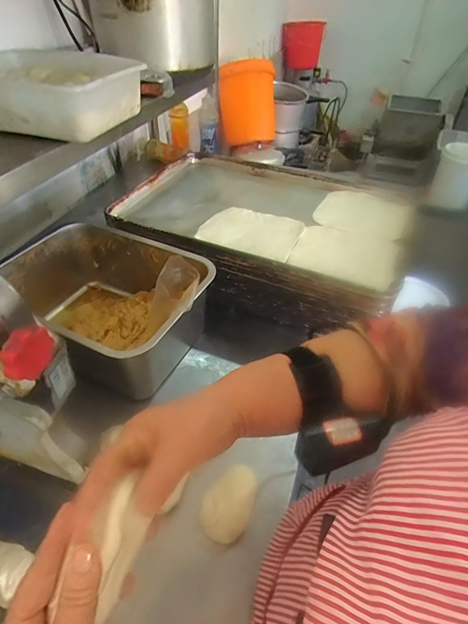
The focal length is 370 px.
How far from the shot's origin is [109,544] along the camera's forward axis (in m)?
0.239

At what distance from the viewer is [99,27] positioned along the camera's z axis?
0.935 metres

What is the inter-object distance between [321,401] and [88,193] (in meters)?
1.162

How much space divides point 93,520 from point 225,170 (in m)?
0.926

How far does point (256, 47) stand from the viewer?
7.718ft

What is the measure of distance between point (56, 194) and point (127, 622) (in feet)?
3.400

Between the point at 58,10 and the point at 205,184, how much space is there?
514mm

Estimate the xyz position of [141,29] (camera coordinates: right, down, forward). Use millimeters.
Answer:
(-219, -671, 874)

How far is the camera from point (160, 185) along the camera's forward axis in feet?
2.996

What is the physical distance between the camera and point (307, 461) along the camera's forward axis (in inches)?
11.15

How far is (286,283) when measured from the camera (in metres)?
0.669

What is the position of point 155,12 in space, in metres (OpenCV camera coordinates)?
(-0.182, -0.695, 0.852)

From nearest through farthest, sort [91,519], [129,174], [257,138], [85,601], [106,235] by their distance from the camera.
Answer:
[85,601], [91,519], [106,235], [129,174], [257,138]

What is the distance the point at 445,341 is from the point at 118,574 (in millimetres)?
308

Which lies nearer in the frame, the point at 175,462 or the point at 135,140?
the point at 175,462

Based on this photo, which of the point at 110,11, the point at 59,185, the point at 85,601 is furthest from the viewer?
the point at 59,185

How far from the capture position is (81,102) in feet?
1.982

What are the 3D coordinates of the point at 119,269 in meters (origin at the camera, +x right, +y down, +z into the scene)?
(-0.245, -0.091, 0.790)

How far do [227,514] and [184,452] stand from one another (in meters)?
0.275

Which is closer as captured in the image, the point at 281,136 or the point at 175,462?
the point at 175,462

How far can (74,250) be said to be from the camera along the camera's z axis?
2.506 feet

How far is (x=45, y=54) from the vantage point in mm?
831

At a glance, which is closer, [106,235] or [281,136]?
[106,235]
